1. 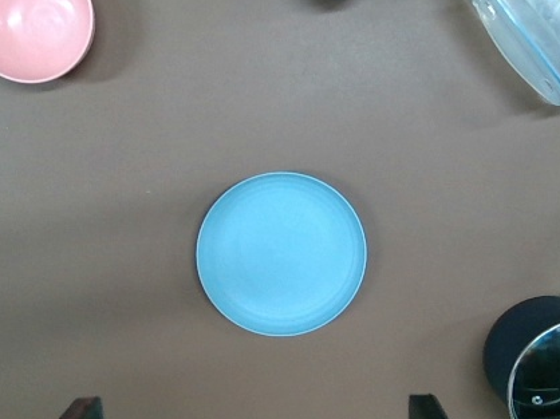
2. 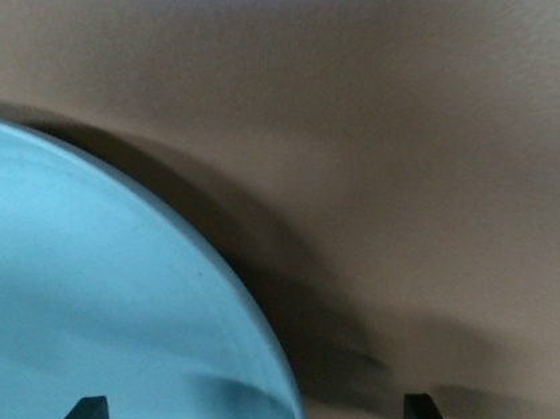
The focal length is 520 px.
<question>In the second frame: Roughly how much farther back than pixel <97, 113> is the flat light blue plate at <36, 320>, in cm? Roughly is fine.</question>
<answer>3</answer>
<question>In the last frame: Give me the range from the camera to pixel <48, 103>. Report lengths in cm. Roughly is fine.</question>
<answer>15</answer>
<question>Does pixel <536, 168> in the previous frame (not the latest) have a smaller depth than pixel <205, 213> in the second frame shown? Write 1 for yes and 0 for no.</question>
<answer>0</answer>
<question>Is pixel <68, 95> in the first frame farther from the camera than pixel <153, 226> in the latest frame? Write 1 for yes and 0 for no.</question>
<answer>1</answer>
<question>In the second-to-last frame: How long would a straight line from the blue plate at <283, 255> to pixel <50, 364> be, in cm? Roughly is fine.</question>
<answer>33</answer>
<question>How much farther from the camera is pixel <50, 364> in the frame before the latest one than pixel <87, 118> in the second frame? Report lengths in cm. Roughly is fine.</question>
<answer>51</answer>
